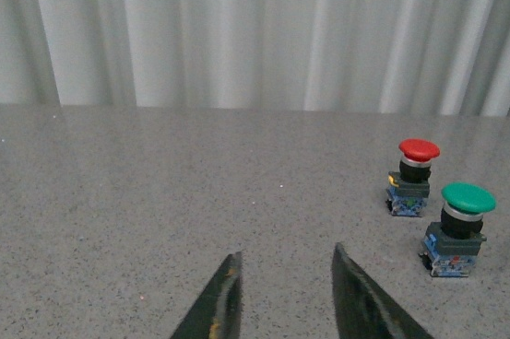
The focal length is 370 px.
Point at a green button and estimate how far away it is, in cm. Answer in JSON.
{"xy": [469, 198], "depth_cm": 27.3}
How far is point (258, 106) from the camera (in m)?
0.711
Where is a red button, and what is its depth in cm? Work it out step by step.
Pixel: (420, 150)
Opposite edges: (399, 148), (439, 152)
Span in pixels = sqrt((439 - 399)**2 + (152 - 148)**2) = 40 px
Actual span ~ 3.6 cm
Depth = focal length * actual span / span in pixels = 370 * 3.6 / 40 = 33.3 cm
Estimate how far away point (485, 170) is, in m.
0.481
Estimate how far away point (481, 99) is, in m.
0.686
